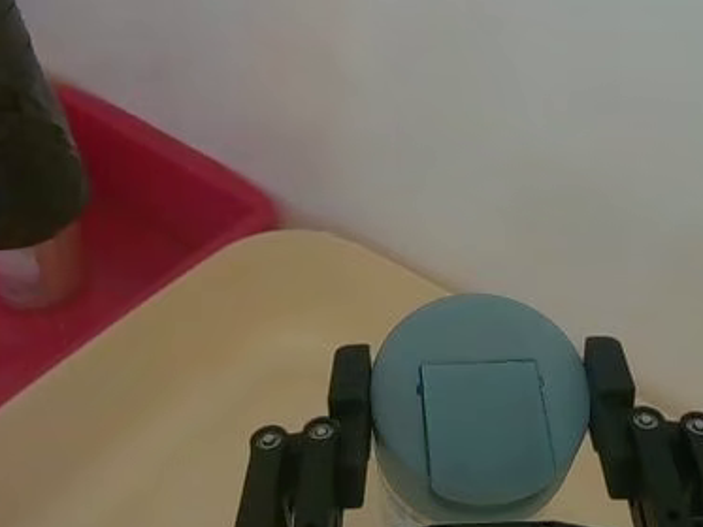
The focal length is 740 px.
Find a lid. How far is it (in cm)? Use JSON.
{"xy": [483, 416], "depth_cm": 15.8}
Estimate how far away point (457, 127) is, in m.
0.33
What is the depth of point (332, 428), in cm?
14.9
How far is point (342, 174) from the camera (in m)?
0.38
